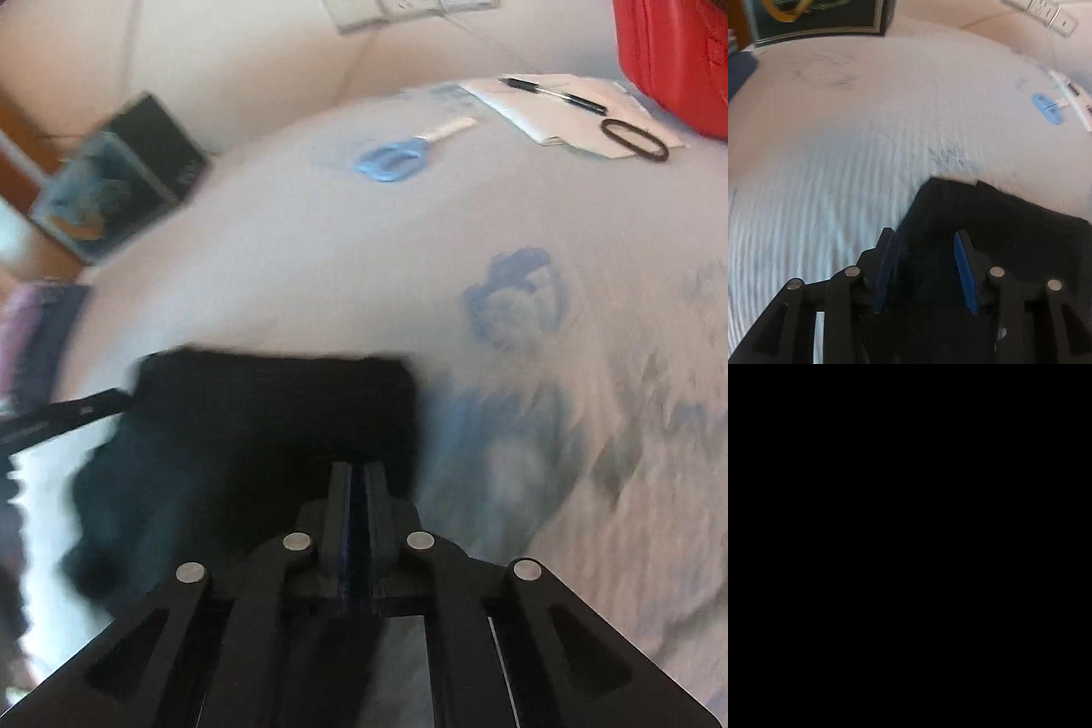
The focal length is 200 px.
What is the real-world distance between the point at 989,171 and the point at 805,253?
0.599ft

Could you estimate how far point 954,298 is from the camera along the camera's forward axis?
0.389 feet

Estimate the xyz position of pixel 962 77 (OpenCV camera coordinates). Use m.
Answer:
(0.071, -0.146, 0.240)

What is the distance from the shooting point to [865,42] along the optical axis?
0.24 meters

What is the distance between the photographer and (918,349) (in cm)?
9.7

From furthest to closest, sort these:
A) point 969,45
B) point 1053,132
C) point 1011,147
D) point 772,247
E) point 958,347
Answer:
point 969,45, point 1053,132, point 1011,147, point 772,247, point 958,347

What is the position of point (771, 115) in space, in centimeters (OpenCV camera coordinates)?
(-15.4, -7.2, 16.9)

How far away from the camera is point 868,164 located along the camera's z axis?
16.7cm

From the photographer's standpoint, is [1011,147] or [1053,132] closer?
[1011,147]

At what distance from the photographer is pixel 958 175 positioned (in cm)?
17.8

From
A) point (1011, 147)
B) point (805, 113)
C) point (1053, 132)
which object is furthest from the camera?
point (1053, 132)

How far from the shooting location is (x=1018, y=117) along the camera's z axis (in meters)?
0.23

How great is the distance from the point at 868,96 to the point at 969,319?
0.23m

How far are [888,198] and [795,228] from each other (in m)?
0.08

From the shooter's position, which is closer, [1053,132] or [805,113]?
[805,113]

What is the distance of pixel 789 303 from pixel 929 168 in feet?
0.49

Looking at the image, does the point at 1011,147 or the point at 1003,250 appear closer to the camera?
the point at 1003,250

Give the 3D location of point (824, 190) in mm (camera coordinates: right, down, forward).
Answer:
(-70, 7, 151)

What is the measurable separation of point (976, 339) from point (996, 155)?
6.96 inches

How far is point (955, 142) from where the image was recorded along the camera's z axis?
19.2 centimetres

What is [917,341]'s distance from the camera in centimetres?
10.1

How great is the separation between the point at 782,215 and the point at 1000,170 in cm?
21.1

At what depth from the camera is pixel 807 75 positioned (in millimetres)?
198
